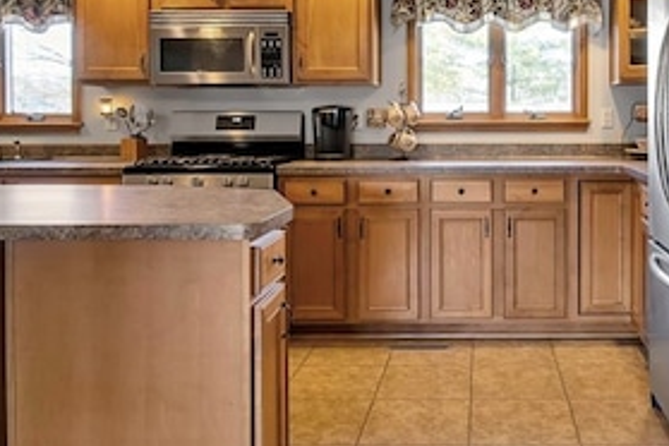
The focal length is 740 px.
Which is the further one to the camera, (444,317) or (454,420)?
(444,317)

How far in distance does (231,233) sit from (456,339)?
7.59 feet

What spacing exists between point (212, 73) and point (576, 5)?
6.92 feet

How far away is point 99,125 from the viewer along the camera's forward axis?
487cm

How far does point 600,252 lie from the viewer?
367 centimetres

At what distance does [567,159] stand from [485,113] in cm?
58

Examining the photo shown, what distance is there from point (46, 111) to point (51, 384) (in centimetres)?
328

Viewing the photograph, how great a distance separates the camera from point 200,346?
6.49 ft

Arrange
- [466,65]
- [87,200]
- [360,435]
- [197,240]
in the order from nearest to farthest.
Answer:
[197,240] → [87,200] → [360,435] → [466,65]

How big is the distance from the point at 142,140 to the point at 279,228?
2.81 metres

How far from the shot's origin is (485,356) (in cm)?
362

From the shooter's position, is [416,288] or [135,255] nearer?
[135,255]

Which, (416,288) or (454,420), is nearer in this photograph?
(454,420)

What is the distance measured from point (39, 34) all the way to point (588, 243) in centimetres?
356

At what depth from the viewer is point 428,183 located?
12.5 ft

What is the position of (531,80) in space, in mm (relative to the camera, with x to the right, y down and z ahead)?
(1184, -860, 4290)

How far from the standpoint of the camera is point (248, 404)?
200cm

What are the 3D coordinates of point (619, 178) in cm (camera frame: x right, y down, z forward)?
(145, -22, 358)

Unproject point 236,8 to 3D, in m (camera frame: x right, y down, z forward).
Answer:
(-0.53, -1.21, 4.24)

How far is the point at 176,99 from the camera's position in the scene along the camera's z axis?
471 cm

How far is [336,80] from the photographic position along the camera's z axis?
13.8ft

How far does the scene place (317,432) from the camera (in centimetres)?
289

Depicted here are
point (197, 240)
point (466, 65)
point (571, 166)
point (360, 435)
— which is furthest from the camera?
point (466, 65)
